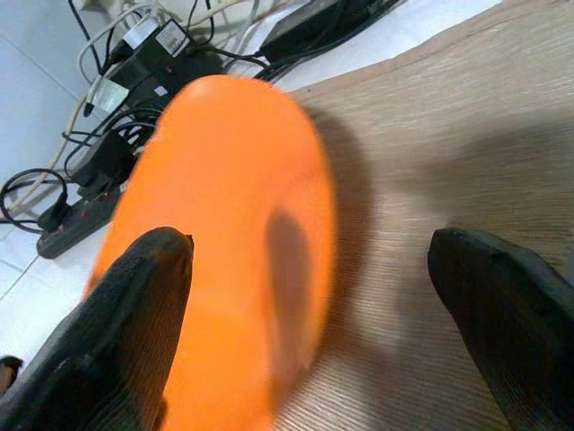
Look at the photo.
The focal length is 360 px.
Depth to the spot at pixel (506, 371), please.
7.1 centimeters
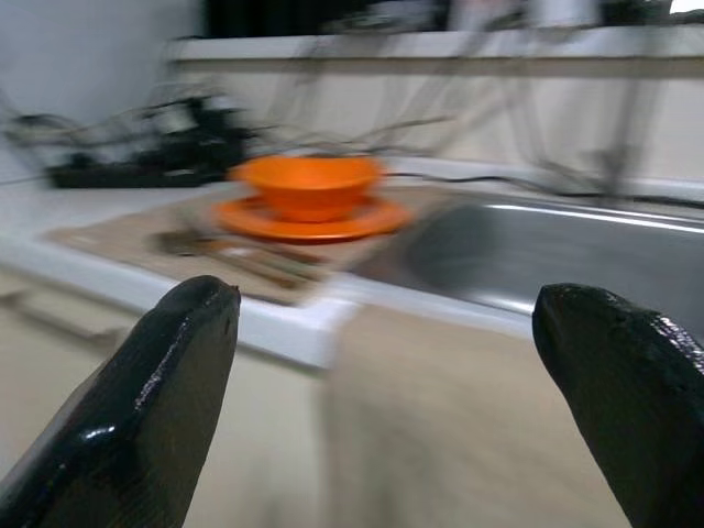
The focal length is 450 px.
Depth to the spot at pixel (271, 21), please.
88.4 centimeters
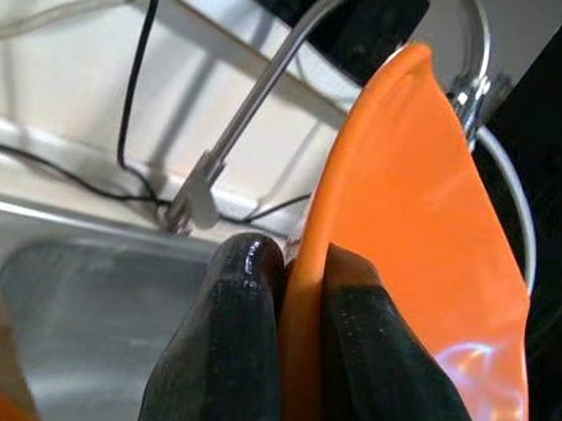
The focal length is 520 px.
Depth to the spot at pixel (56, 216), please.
41.5 centimeters
